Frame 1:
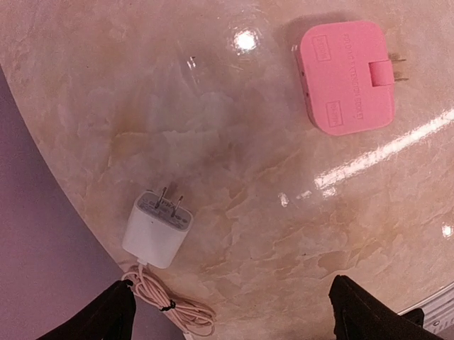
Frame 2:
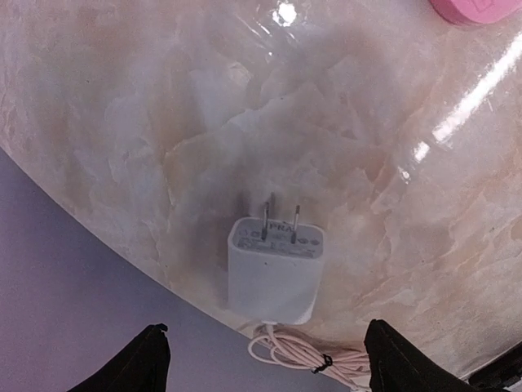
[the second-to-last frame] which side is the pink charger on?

right

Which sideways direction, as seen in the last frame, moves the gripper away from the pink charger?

left

